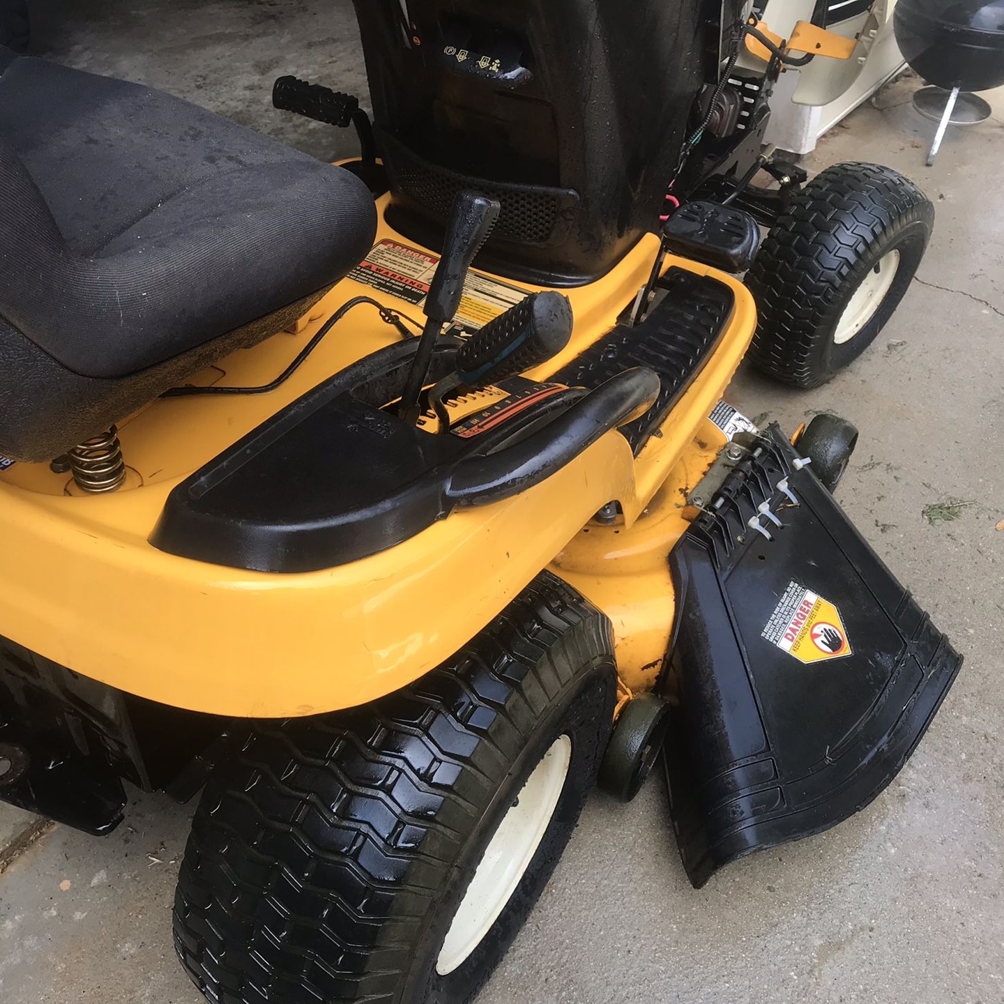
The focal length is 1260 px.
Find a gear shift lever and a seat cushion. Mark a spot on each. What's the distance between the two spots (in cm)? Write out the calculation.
Gear shift lever: pixel (447, 285), depth ~ 98.5 cm
Seat cushion: pixel (155, 209), depth ~ 99.2 cm
Gap in the image plane ~ 23.8 cm
Depth gap = 99.2 - 98.5 = 0.7 cm
Distance = sqrt(gap in the image plane**2 + depth gap**2) = sqrt(23.8**2 + 0.7**2) = 23.8 cm
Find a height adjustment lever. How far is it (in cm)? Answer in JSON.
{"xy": [507, 347], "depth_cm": 92.8}
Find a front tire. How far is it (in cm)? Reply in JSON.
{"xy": [835, 270], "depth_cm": 164.4}
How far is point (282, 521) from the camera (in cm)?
85.3
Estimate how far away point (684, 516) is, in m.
1.32
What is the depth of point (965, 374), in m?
1.97
